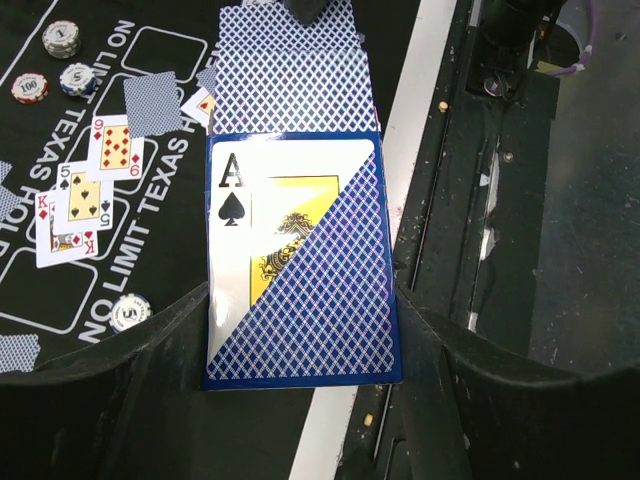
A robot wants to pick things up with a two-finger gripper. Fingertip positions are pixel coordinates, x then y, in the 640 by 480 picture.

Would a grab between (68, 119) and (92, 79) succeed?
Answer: No

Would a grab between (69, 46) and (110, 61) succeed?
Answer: No

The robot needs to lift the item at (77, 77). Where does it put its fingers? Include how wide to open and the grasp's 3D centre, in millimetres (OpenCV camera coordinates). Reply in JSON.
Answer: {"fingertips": [[58, 98], [104, 71]], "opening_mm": 62, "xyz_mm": [-292, -194, 470]}

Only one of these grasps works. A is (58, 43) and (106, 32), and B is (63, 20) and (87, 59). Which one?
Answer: B

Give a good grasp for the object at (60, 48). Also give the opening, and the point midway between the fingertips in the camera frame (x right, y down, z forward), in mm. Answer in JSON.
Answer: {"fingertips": [[41, 56], [90, 32]], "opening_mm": 67, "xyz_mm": [-323, -253, 488]}

